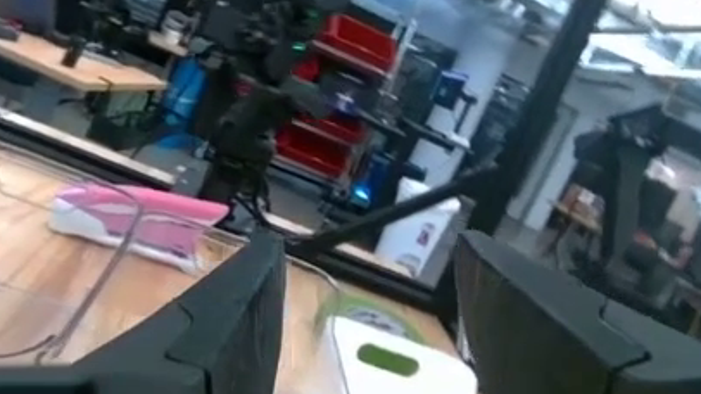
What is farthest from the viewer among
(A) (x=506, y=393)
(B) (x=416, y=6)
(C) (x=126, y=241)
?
(B) (x=416, y=6)

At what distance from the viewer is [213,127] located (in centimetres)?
59.5

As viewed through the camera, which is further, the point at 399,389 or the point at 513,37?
the point at 513,37

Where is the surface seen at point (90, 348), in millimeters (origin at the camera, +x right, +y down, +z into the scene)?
(-199, 115, 423)

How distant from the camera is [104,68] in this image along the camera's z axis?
8.132 feet

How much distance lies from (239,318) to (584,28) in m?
0.854

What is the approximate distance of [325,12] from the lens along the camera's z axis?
0.523 metres

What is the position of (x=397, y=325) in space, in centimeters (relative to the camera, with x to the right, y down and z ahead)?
(5.9, 16.2, 72.4)

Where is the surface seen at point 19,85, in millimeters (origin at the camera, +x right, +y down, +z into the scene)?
(-1510, -506, 2438)

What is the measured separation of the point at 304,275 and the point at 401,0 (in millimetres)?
4435

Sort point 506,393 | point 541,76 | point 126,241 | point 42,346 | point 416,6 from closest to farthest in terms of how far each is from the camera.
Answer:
1. point 506,393
2. point 42,346
3. point 126,241
4. point 541,76
5. point 416,6

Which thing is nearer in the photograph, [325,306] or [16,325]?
[16,325]

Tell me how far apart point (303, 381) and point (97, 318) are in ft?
0.609

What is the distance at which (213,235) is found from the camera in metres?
0.733

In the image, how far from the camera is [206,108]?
58.4cm

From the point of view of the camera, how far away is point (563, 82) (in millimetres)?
816

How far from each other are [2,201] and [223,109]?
0.253 meters

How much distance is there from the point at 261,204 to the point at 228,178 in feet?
0.251

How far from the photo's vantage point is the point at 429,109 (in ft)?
14.889

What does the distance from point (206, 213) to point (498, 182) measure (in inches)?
17.03

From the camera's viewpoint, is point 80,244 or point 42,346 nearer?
point 42,346

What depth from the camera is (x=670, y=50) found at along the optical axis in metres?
4.839

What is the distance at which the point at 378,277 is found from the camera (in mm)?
870
